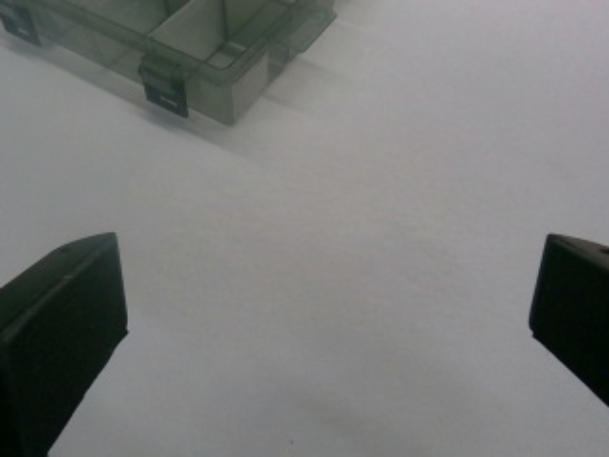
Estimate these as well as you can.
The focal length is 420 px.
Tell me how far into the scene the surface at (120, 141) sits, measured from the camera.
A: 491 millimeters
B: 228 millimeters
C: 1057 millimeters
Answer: B
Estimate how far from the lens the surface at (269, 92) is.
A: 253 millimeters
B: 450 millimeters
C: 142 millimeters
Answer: A
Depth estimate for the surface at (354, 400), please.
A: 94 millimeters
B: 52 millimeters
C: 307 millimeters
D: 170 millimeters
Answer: D
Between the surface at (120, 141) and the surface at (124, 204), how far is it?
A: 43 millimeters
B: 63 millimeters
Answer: A
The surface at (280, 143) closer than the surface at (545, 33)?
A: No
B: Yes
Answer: B
